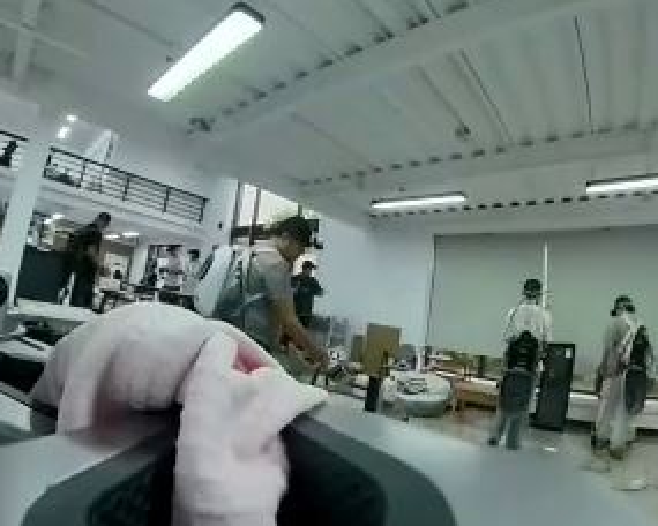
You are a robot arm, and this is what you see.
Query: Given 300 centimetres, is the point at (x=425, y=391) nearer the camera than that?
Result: no
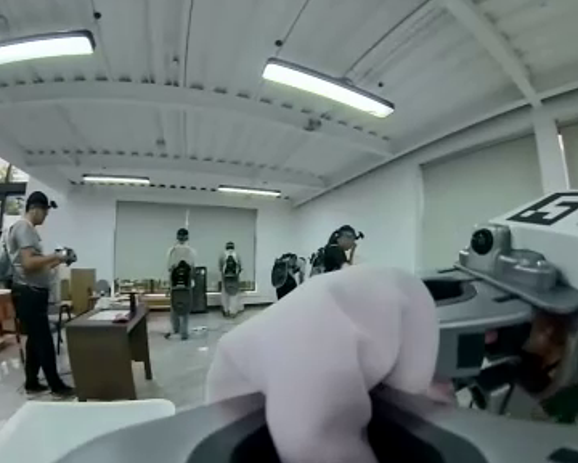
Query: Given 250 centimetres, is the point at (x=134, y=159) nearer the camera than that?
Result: no
